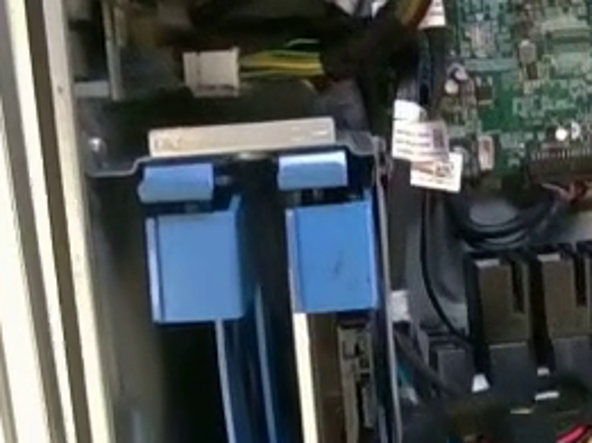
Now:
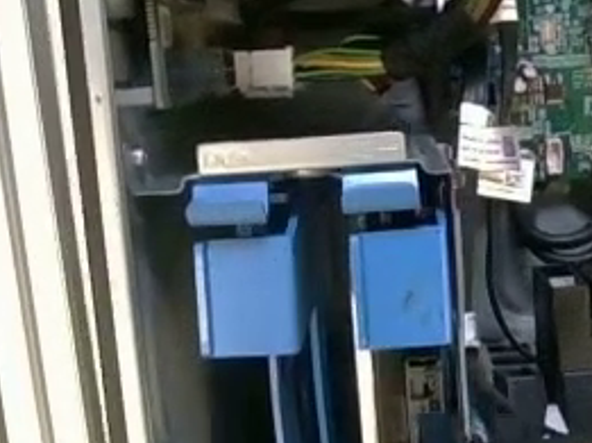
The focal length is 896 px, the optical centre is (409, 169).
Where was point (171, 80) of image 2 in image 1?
[125, 75]
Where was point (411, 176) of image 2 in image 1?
[340, 156]
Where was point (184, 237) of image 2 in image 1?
[137, 215]
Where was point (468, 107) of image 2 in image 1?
[401, 104]
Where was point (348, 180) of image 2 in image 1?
[284, 160]
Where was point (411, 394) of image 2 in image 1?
[343, 354]
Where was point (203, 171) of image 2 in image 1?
[154, 154]
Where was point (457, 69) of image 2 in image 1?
[391, 70]
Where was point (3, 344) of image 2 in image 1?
out of view
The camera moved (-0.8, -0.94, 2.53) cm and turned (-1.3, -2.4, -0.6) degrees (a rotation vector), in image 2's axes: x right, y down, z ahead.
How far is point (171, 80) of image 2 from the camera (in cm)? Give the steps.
Same point in image 1: (125, 75)
Lens distortion: small
Without the rotation = (125, 75) rotated by (1.3, 2.4, 0.6) degrees = (166, 53)
Disparity in y = 53 - 80 = -27 px
Pixels from centre = 53 - 169 = -116 px
Depth = (focal length * move down - pixels from centre * move ahead) / disparity = (896 * (-0.94) - (-116) * 2.53) / (-27) = (-842.24 - (-293.48)) / (-27) = -548.76 / (-27) = 20.3 cm
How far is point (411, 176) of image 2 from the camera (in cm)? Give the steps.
Same point in image 1: (340, 156)
Lens distortion: small
Without the rotation = (340, 156) rotated by (1.3, 2.4, 0.6) degrees = (378, 135)
Disparity in y = 135 - 176 = -41 px
Pixels from centre = 135 - 169 = -34 px
Depth = (focal length * move down - pixels from centre * move ahead) / disparity = (896 * (-0.94) - (-34) * 2.53) / (-41) = (-842.24 - (-86.02)) / (-41) = -756.22 / (-41) = 18.4 cm
